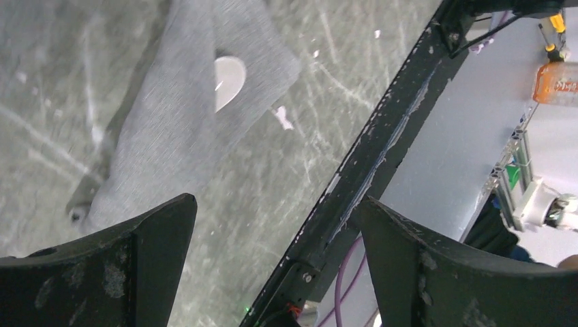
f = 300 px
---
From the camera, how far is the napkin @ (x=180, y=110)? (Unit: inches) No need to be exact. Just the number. 9
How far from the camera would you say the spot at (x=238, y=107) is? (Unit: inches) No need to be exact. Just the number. 11
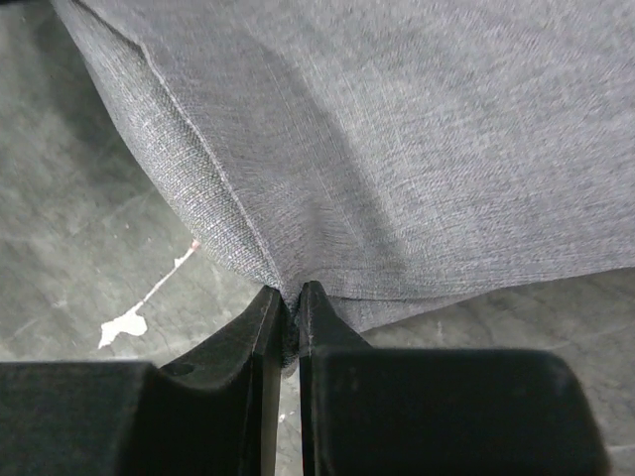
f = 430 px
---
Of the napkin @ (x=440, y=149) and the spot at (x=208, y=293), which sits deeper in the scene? spot at (x=208, y=293)
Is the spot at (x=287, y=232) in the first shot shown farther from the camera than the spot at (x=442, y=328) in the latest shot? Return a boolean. true
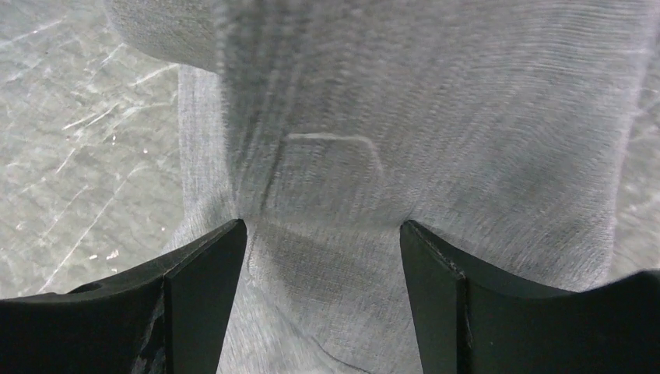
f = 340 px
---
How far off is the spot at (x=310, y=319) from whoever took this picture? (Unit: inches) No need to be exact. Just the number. 7
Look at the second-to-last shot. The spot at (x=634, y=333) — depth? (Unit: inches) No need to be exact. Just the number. 6
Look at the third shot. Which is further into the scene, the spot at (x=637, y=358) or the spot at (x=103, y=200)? spot at (x=103, y=200)
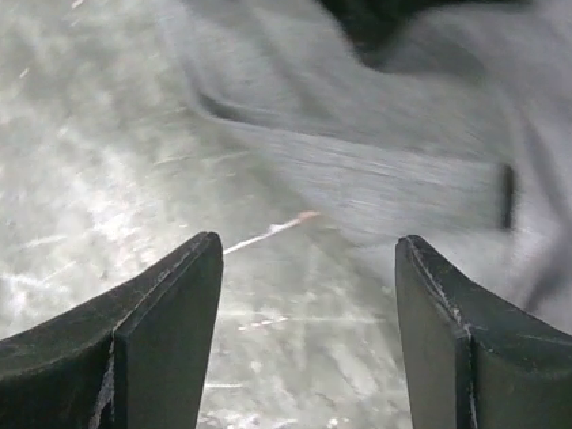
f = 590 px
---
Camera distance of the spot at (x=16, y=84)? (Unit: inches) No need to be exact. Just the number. 12
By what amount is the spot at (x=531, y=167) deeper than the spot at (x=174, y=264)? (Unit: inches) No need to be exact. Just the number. 5
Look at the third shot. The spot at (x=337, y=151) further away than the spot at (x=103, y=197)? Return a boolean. false
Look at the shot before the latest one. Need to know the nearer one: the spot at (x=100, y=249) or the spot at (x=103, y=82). spot at (x=100, y=249)
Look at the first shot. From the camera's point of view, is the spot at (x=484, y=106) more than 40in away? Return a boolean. false
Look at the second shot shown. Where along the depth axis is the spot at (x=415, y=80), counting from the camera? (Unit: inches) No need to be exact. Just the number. 6
